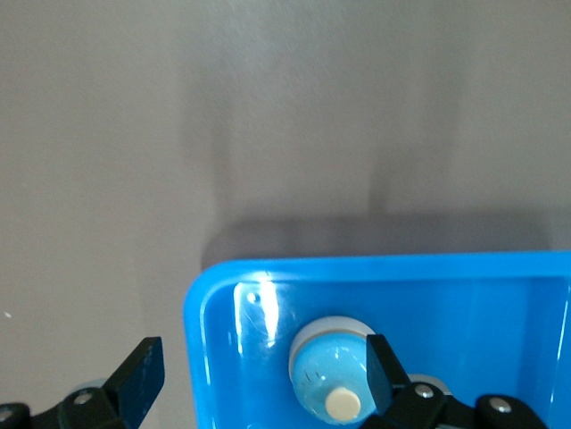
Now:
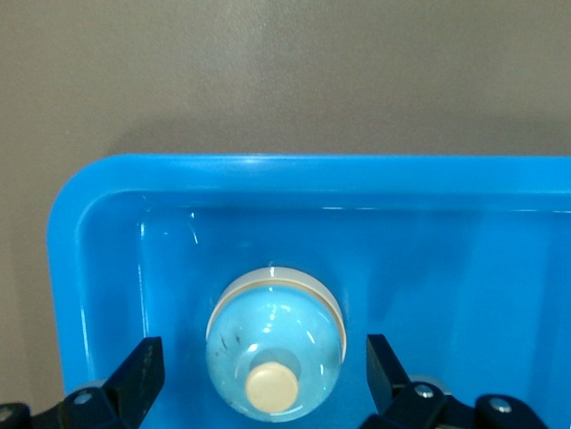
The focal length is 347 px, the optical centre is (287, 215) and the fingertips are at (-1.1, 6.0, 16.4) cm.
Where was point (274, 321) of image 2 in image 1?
[339, 359]
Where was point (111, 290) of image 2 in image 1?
[221, 341]
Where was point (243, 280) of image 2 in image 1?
[311, 328]
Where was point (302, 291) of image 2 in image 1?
[354, 336]
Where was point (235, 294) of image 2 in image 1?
[309, 340]
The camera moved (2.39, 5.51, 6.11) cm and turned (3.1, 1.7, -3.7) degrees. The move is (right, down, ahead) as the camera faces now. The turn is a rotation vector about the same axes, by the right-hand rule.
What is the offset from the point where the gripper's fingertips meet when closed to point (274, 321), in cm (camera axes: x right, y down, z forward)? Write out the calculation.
Same point in image 1: (339, 359)
Lens distortion: small
Corrected for the turn = (339, 359) rotated by (-3.1, -1.7, 3.7) degrees = (319, 384)
Shift in y = 384 - 321 = 63 px
Pixels from centre = 384 - 215 = 169 px
Depth = (focal length × move down - pixels from centre × move ahead) / shift = (347 × 5.51 - 169 × 6.11) / 63 = (1911.97 - 1032.59) / 63 = 879.38 / 63 = 14.0 cm
Right of the camera = (x - centre x) × depth / focal length = (274 - 287) × 14.0 / 347 = -0.5 cm
Down from the camera = (y - centre y) × depth / focal length = (321 - 215) × 14.0 / 347 = 4.3 cm
Offset = (right, down, depth) - fingertips = (-0.5, 4.3, 14.0) - (-1.1, 6.0, 16.4) = (0.6, -1.7, -2.4) cm
If I closed now, would that point be between the fingertips? no
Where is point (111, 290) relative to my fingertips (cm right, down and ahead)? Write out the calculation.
Same point in image 1: (221, 341)
Lens distortion: small
Corrected for the turn = (221, 341) rotated by (-3.1, -1.7, 3.7) degrees = (200, 359)
Shift in x = 200 - 111 = 89 px
Pixels from centre = 200 - 287 = -87 px
Depth = (focal length × move right - pixels from centre × move ahead) / shift = (347 × 2.39 - (-87) × 6.11) / 89 = (829.33 - (-531.57)) / 89 = 1360.9 / 89 = 15.3 cm
Right of the camera = (x - centre x) × depth / focal length = (111 - 287) × 15.3 / 347 = -7.8 cm
Down from the camera = (y - centre y) × depth / focal length = (290 - 215) × 15.3 / 347 = 3.3 cm
Offset = (right, down, depth) - fingertips = (-7.8, 3.3, 15.3) - (-1.1, 6.0, 16.4) = (-6.7, -2.7, -1.1) cm
If I closed now, would that point be between the fingertips? no
